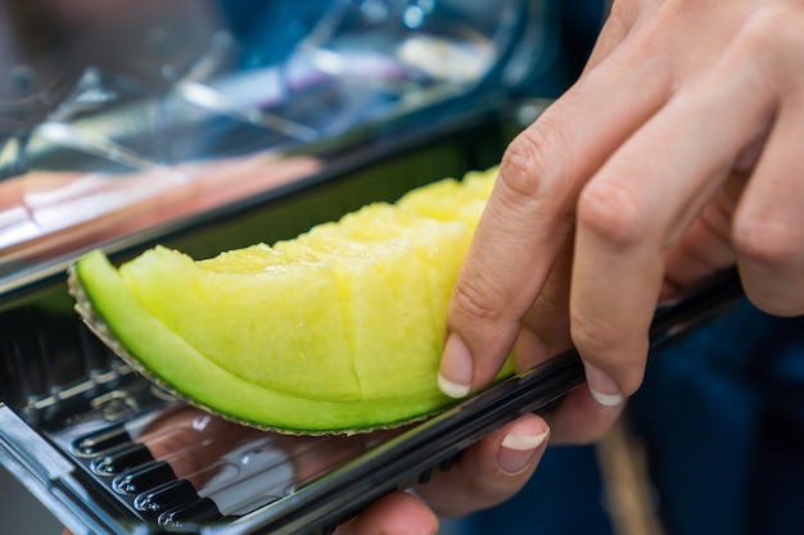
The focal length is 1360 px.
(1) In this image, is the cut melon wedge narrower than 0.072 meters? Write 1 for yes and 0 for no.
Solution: 1
